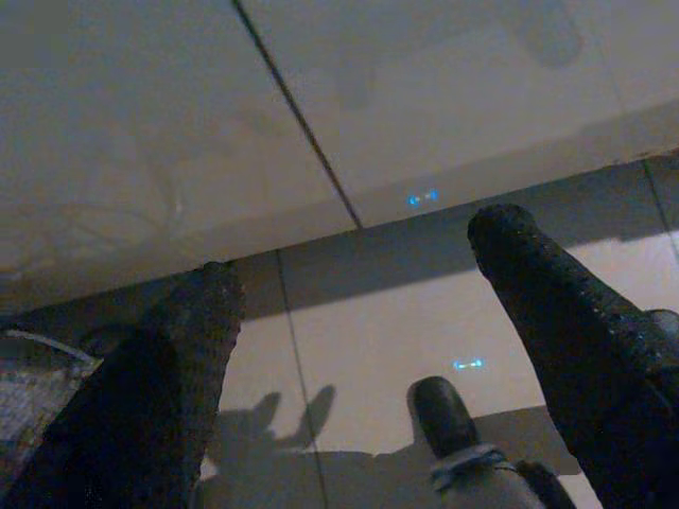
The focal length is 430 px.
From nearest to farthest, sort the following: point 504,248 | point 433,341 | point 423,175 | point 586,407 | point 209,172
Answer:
1. point 586,407
2. point 504,248
3. point 209,172
4. point 423,175
5. point 433,341

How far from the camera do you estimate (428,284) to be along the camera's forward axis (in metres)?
0.629

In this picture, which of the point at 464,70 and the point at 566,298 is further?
the point at 464,70

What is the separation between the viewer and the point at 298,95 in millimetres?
249

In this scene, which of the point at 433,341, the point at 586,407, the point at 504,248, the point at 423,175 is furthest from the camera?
the point at 433,341

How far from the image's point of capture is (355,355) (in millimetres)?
636

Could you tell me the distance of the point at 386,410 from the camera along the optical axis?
2.024 ft

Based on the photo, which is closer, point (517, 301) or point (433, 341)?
point (517, 301)

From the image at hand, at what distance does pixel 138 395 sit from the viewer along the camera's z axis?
63mm

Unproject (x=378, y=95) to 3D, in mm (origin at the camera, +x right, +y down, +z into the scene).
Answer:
(23, -100, 265)

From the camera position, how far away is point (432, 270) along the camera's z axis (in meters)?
0.631

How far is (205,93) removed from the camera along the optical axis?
8.98 inches

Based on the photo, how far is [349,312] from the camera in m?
0.647

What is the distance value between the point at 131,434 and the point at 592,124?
1.410 ft

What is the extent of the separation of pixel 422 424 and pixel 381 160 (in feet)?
1.277

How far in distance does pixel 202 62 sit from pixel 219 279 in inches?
6.07

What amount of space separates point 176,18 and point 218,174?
157 millimetres

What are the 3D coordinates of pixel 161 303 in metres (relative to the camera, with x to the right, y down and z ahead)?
(-0.034, 0.009, 0.081)

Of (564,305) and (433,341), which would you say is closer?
(564,305)

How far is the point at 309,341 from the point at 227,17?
0.524m

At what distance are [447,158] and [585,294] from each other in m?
0.337

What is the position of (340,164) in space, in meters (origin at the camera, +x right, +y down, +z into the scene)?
(-0.001, -0.076, 0.356)

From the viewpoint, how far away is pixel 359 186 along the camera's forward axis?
412 mm
